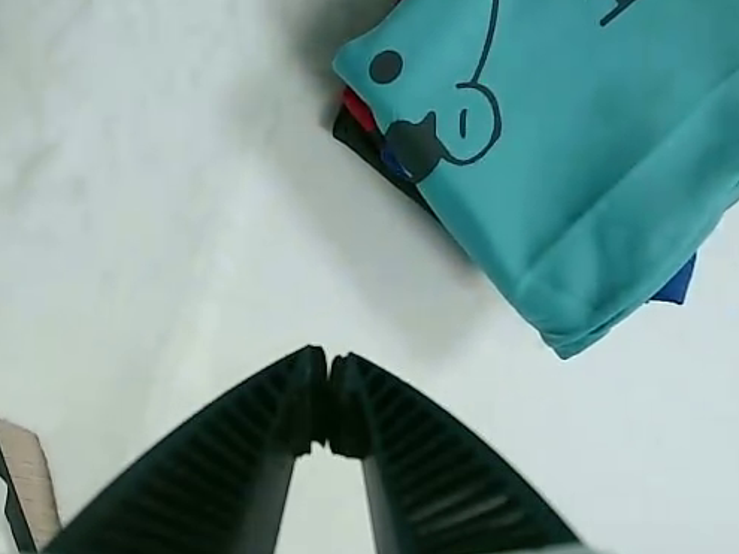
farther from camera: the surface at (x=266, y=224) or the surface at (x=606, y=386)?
the surface at (x=606, y=386)
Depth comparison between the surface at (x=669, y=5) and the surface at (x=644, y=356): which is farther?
the surface at (x=644, y=356)
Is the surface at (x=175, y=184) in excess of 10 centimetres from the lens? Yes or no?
yes
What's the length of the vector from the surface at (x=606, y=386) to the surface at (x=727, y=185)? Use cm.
13.5 centimetres
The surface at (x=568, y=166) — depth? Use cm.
24.5 centimetres
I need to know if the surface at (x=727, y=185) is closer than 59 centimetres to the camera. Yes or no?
yes
